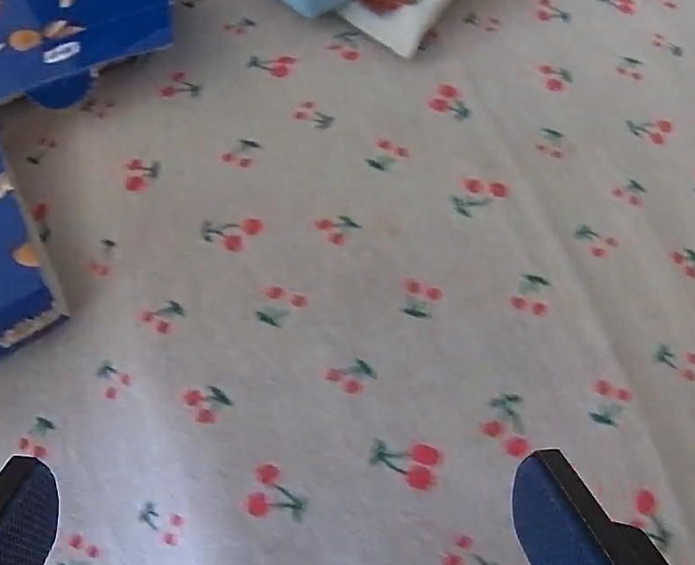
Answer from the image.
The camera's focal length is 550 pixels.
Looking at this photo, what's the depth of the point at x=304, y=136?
~225 millimetres
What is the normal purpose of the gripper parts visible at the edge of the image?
They are normally used for grasping and holding objects.
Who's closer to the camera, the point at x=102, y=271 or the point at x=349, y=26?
the point at x=102, y=271
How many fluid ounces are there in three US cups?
24 US fluid ounces
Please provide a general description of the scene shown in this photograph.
The photograph looks down on a pale cloth printed with small red cherries and green leaves. Blue packaging with orange-brown details lies towards the left, and part of a white and light blue item is visible at the top edge. Parts of the gripper appear in the lower corners.
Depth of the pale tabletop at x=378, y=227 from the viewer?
~205 millimetres
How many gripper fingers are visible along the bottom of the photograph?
Two gripper fingers are visible.
